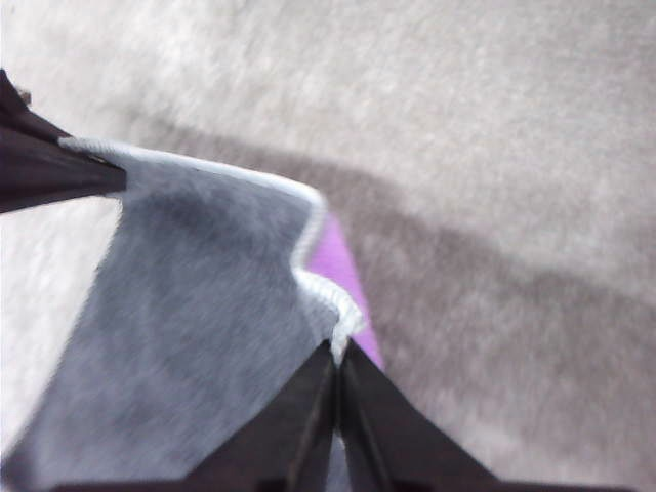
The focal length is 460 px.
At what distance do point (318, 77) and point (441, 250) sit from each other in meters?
0.100

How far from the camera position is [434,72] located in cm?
17.4

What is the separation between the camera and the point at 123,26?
318mm

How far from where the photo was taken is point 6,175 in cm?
14.9

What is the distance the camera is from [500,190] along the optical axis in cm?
15.2

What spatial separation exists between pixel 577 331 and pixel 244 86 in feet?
0.608

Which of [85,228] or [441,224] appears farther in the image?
[85,228]

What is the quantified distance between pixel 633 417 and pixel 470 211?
0.074 m

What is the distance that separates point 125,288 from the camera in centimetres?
25.8

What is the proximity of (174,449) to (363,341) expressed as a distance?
4.40 inches

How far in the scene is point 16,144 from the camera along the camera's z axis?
0.500ft

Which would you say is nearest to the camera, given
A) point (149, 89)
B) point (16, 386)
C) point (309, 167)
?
point (309, 167)

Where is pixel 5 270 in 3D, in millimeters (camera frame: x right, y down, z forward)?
(-250, 19, 351)

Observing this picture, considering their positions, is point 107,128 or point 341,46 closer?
point 341,46

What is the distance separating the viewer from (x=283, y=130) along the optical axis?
213mm

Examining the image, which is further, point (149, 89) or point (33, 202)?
point (149, 89)

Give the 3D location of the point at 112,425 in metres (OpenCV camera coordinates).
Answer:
(-0.116, 0.094, 0.241)

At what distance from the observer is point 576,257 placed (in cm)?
13.6

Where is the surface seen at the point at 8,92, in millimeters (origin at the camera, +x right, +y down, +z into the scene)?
(-120, -56, 169)

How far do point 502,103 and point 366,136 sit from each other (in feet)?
0.173

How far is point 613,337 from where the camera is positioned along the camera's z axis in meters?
0.127

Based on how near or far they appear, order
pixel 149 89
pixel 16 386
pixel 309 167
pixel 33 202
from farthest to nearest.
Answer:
pixel 16 386 > pixel 149 89 > pixel 309 167 > pixel 33 202

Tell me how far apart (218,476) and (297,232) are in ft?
0.440
